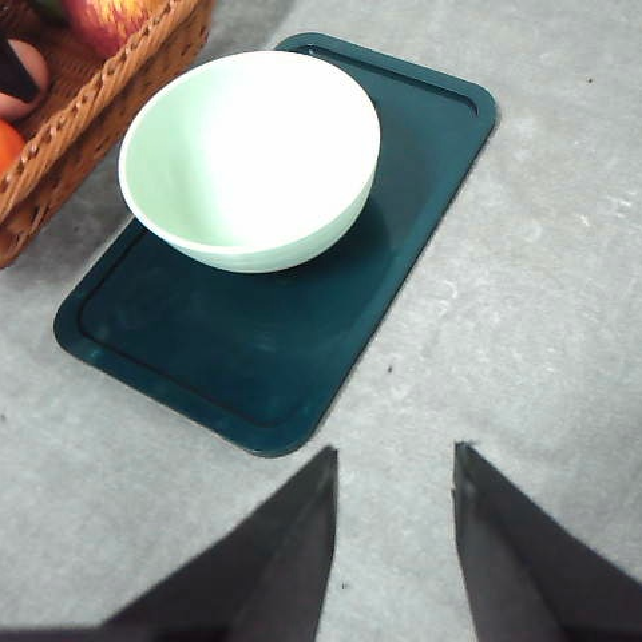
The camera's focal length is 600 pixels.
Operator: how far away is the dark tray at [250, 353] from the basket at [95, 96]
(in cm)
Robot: Approximately 16.4 cm.
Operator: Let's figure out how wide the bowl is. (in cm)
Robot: The bowl: about 12.8 cm.
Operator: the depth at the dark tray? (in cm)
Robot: Estimated at 32.3 cm.
